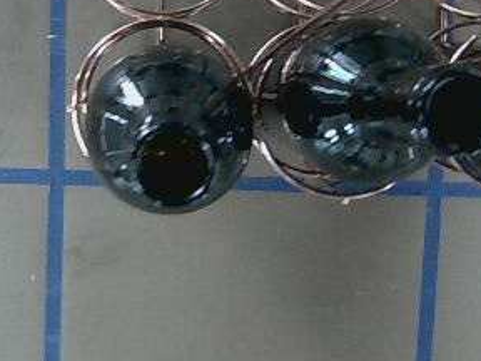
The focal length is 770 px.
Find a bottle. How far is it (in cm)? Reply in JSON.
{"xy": [171, 126], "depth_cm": 22.2}
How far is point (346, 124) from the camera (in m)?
0.29
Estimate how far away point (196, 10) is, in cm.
45.1
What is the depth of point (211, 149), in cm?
22.3
